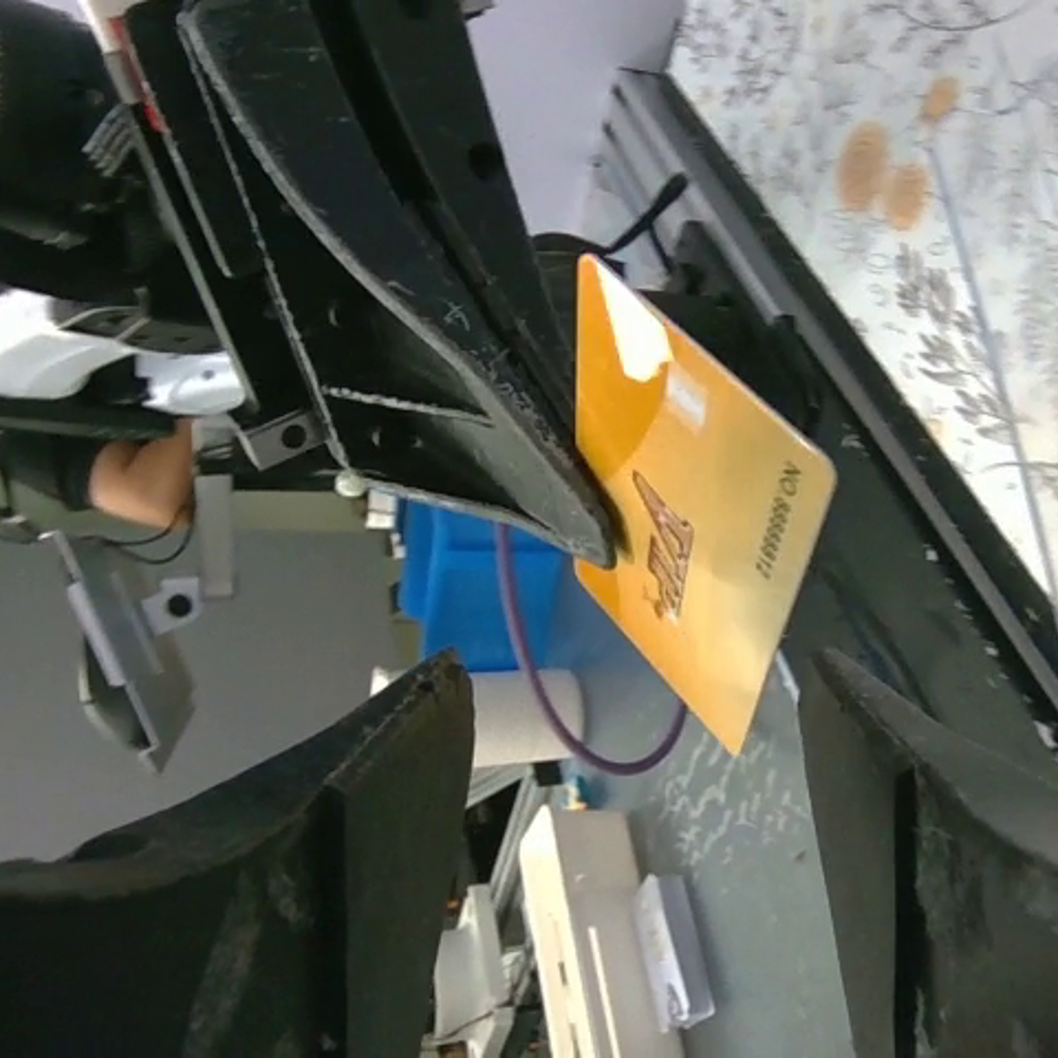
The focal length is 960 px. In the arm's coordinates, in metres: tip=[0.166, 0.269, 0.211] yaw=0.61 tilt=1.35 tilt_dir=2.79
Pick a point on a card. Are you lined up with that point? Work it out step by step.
Card: pixel (702, 519)
Spot straight below the gripper: (734, 654)
Offset right in the image ≈ 0.007 m (measured parallel to the ground, though from here the point appears left of the landing spot)
Offset up in the image ≈ 0.021 m
Image right, in the arm's axes = (cos(yaw), sin(yaw)) = (cos(0.61), sin(0.61)) = (0.820, 0.573)
Image up, in the arm's axes = (-sin(yaw), cos(yaw)) = (-0.573, 0.820)
Move = offset right × image right + offset up × image up = 0.007 × (0.820, 0.573) + 0.021 × (-0.573, 0.820) = (-0.006, 0.021) m
Target = tip + move = (0.166, 0.269) + (-0.006, 0.021) = (0.160, 0.290) m
Distance to move = √((-0.006)² + 0.021²) = 0.022 m
Lined up (within 0.02 m)? 0.022 ≥ 0.02, so no
